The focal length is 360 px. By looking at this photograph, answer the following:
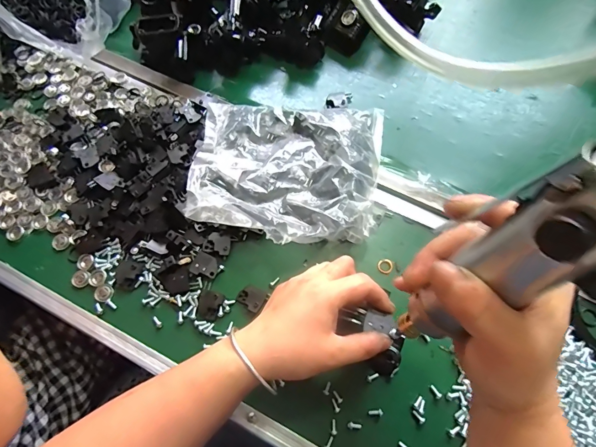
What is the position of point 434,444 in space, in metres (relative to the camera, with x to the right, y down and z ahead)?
(0.123, 0.199, 0.324)

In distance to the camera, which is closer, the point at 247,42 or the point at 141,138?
the point at 141,138

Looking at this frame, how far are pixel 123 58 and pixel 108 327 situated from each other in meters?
0.350

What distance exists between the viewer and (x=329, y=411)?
13.23 inches

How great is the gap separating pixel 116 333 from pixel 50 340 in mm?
145

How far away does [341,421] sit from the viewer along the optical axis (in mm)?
333

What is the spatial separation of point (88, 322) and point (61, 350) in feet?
0.403

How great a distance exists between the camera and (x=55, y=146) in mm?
422

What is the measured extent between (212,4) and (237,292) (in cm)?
39.3

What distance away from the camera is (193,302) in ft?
1.220

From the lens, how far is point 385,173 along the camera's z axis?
0.405m

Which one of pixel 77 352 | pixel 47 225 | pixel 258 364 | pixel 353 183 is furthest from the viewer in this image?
pixel 77 352

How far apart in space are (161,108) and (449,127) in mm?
353

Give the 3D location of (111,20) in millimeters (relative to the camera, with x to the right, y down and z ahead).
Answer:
(-237, -257, 456)

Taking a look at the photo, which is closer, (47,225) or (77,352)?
(47,225)

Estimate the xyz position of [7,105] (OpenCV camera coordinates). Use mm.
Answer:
(-368, -149, 457)

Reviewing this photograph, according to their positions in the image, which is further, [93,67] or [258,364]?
[93,67]

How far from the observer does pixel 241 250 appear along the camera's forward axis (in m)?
0.393

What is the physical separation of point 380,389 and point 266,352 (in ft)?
0.469

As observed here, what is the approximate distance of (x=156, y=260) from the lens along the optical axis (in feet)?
1.278

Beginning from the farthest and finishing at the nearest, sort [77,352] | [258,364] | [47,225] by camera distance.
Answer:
[77,352]
[47,225]
[258,364]

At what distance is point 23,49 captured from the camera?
0.483 metres

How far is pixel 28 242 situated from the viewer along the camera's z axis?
401 millimetres
